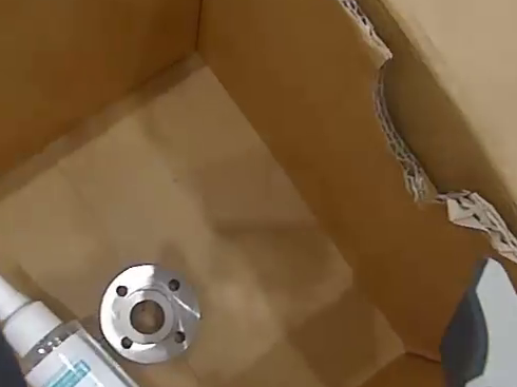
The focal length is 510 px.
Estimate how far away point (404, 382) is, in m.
0.28
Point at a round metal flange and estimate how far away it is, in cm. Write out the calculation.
Location: (148, 312)
Opposite edges: (132, 361), (164, 268)
Size in the image = √((164 - 132)² + (361 - 268)²) = 98 px
True size ≈ 5.5 cm
Distance from the camera = focal length × true size / size in the image = 510 × 5.5 / 98 = 28.6 cm
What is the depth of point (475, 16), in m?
0.15
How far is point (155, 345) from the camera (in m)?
0.28
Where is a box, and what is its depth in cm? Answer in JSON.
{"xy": [93, 101], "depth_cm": 27.8}
